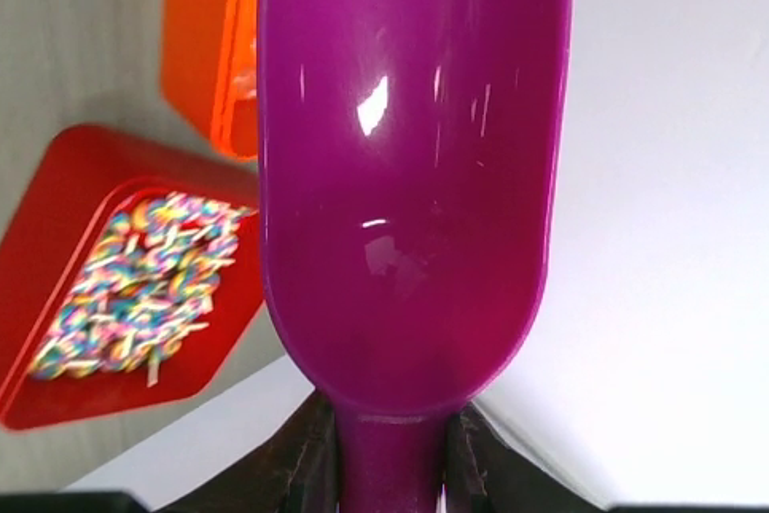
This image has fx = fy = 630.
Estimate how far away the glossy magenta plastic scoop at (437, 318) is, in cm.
12.3
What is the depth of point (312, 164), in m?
0.117
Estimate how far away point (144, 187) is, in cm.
32.4
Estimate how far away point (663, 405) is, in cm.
66.6
